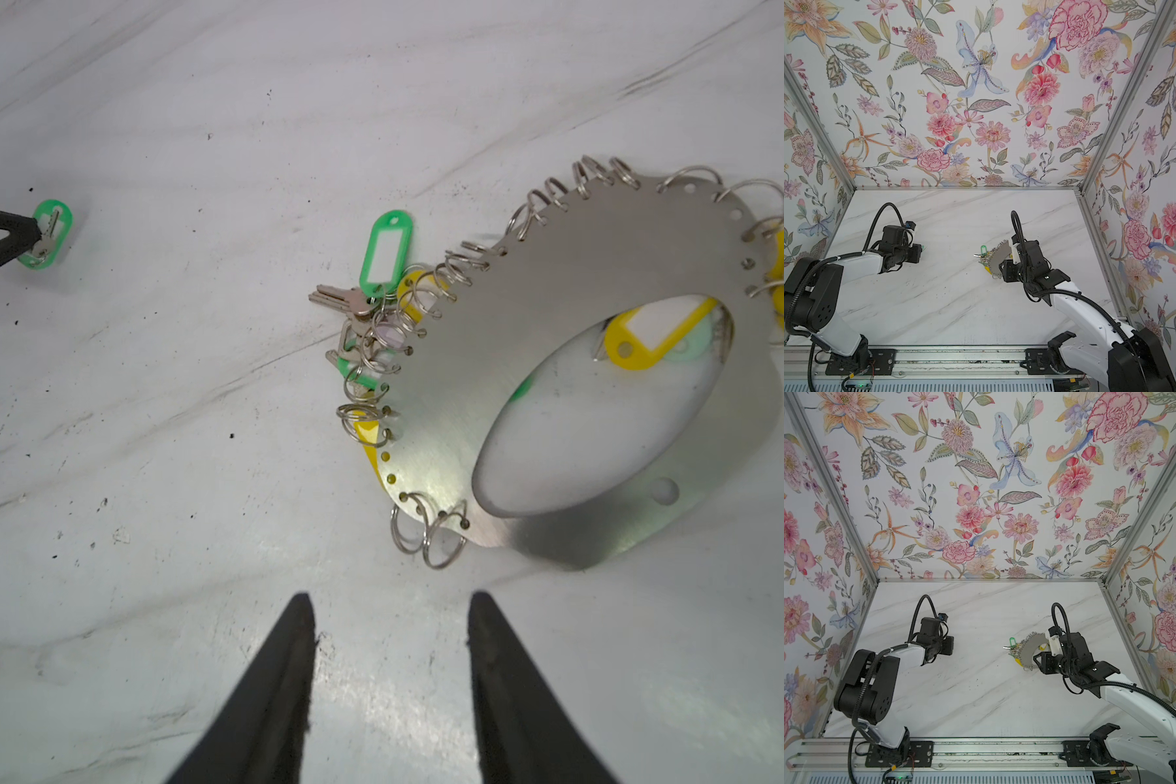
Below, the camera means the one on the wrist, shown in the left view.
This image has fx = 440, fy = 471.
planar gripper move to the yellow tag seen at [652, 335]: right 0.11 m and up 0.02 m
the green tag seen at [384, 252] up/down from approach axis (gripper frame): up 0.04 m
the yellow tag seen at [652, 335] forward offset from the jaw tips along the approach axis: 0.10 m
